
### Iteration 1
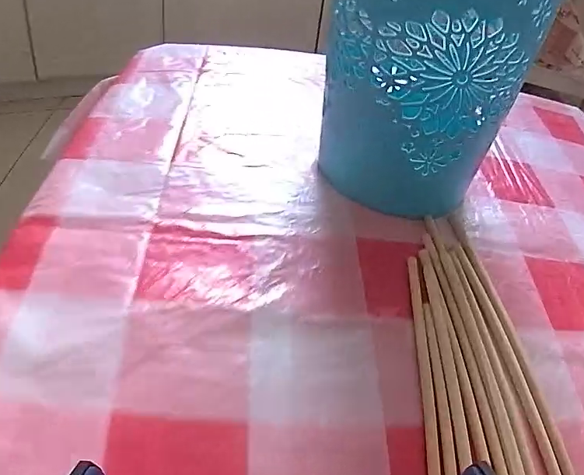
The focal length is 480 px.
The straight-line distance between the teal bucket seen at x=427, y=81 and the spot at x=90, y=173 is 0.204 meters.

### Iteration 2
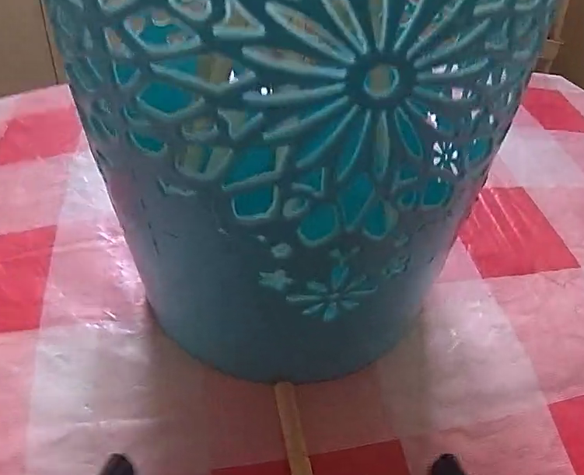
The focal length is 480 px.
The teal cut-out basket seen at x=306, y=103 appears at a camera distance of 0.071 meters.
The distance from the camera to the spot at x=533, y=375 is 0.147 meters.
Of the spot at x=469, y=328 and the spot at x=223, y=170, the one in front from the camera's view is the spot at x=223, y=170.
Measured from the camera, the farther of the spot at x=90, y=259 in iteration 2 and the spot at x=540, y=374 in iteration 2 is the spot at x=90, y=259 in iteration 2.
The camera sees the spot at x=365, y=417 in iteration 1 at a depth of 0.186 meters.

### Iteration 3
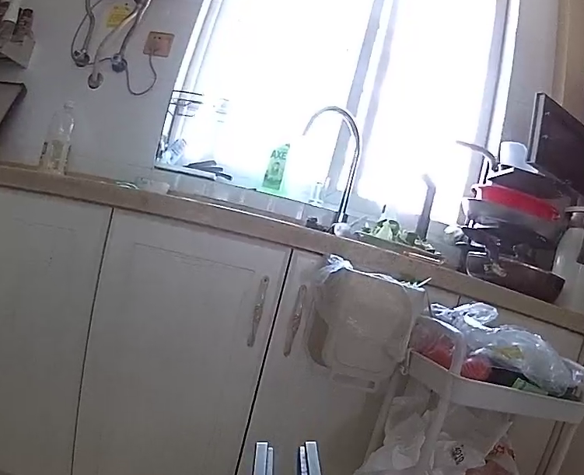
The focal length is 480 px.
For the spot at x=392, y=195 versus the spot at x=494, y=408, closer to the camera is the spot at x=494, y=408.
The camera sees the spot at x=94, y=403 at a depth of 0.927 meters.
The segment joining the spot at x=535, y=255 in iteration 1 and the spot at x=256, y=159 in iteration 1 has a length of 0.191 meters.
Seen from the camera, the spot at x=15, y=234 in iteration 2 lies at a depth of 0.186 meters.
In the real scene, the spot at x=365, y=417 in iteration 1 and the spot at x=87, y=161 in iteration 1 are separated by 0.232 meters, point to point.
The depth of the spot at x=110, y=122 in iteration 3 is 1.454 meters.
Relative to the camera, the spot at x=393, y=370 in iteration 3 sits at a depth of 0.840 meters.
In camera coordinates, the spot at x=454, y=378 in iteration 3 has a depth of 0.695 meters.
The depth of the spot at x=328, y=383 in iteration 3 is 0.951 meters.
